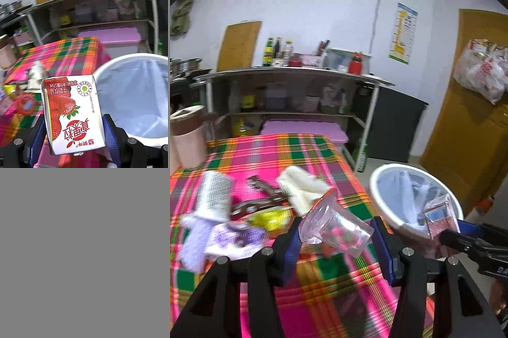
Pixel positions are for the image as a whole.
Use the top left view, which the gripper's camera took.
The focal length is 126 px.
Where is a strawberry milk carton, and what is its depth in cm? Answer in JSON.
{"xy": [73, 114], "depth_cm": 10.4}
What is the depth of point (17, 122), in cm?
24.1
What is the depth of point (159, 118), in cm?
28.5
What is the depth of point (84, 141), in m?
0.097
